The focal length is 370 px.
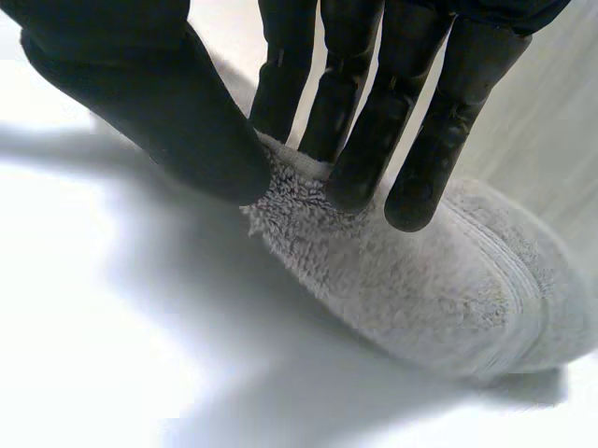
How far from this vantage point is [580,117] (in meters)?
0.509

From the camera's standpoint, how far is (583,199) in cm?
50.7

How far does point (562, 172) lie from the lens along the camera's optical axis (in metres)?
0.524

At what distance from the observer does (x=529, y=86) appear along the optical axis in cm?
55.0

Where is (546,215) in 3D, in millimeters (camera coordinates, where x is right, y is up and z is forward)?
(368, 9, 537)

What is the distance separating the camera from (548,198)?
1.754 feet

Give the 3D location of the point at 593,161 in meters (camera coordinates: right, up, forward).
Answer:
(0.409, 0.081, 0.500)

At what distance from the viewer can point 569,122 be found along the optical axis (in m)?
0.518

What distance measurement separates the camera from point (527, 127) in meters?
0.552

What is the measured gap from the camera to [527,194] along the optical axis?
0.552 meters

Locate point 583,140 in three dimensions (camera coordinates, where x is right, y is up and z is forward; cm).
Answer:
(40.1, 11.2, 50.8)

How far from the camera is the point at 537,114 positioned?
1.781 ft
